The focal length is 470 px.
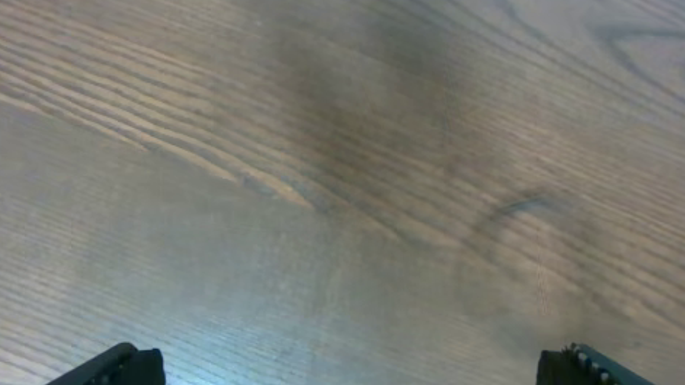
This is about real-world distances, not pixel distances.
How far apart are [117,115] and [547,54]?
372 mm

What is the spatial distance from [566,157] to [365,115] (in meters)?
0.18

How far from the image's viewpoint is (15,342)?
33.2 cm

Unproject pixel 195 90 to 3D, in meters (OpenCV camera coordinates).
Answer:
(-0.118, -0.082, 0.385)

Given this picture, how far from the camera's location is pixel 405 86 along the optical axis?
0.41 metres

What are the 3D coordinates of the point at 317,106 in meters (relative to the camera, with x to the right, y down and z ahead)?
(-0.020, -0.070, 0.393)

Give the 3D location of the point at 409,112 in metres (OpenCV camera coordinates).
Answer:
(0.057, -0.067, 0.400)

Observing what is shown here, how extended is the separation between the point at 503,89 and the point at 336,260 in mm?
211

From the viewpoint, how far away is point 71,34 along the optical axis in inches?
15.11

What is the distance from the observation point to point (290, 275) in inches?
14.24

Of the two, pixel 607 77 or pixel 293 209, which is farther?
pixel 607 77

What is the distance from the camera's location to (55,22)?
0.38 m

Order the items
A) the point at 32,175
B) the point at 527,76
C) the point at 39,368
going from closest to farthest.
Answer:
the point at 39,368
the point at 32,175
the point at 527,76

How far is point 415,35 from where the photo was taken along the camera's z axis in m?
0.42

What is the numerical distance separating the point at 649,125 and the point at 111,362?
47.6cm

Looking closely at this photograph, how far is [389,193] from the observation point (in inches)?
15.09

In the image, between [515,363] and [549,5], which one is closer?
[515,363]

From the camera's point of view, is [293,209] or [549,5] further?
[549,5]

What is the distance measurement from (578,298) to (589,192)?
0.303ft

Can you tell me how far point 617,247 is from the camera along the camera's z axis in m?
0.40

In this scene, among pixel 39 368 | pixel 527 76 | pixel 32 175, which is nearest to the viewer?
pixel 39 368

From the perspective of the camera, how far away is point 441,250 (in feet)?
1.24

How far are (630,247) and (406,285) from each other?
0.20 m
